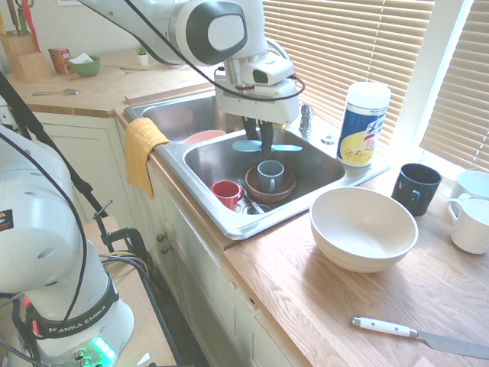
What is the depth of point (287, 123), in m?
0.55
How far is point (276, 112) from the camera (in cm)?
55.8
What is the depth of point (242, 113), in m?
0.63
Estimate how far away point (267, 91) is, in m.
0.54
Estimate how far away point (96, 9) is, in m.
0.42
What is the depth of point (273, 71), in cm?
52.7
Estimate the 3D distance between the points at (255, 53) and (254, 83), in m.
0.05
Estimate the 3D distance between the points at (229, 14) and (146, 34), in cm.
14.6
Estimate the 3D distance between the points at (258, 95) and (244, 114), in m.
0.07
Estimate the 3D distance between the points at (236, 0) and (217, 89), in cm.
20.1
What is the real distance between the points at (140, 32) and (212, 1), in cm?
12.8
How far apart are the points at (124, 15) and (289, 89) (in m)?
0.29
